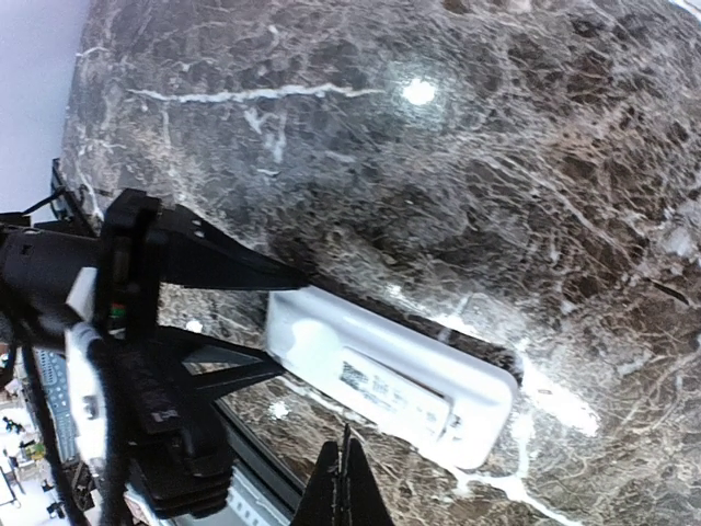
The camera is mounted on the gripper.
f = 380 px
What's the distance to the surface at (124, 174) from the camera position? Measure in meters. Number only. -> 0.318
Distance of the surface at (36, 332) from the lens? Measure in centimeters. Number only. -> 11.8
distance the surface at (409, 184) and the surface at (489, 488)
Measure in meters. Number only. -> 0.152
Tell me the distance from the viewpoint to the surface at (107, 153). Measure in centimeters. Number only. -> 34.1
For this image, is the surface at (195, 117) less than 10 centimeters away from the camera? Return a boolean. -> False
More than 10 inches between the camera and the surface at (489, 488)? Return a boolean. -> False
